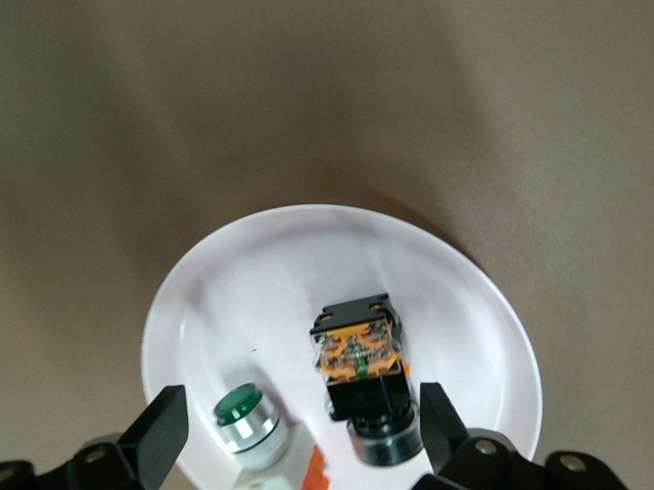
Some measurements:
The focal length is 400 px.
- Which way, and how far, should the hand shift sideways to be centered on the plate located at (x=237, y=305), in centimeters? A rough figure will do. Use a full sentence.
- Centering the tool tip on the plate located at (x=237, y=305) calls for a sideways translation of 3 cm to the left.
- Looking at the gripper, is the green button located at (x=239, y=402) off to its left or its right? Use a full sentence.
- Relative to the gripper, the green button located at (x=239, y=402) is on the left.
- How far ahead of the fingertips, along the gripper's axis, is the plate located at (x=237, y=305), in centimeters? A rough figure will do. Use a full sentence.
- In the pointing direction, the distance still to close between the jaws and the plate located at (x=237, y=305) is 3 cm.
